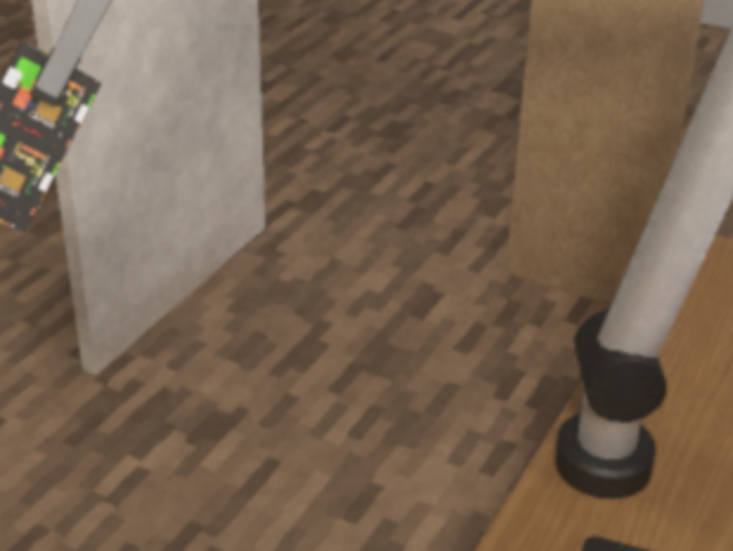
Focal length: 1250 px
Now find how far the box at <20, 143> is from pixel <589, 415>. Round it.
about 54 centimeters
Now find how far pixel <606, 476> is from pixel <46, 131>. Round it.
about 56 centimeters
Now find how far pixel <672, 301> is from pixel <670, 469>. Round it.
about 21 centimeters
Now find how far pixel <109, 185> is from pixel <216, 459>. Round it.
about 51 centimeters
Which lies at a shorter distance from the camera: pixel <216, 459> or the box at <20, 143>?
the box at <20, 143>
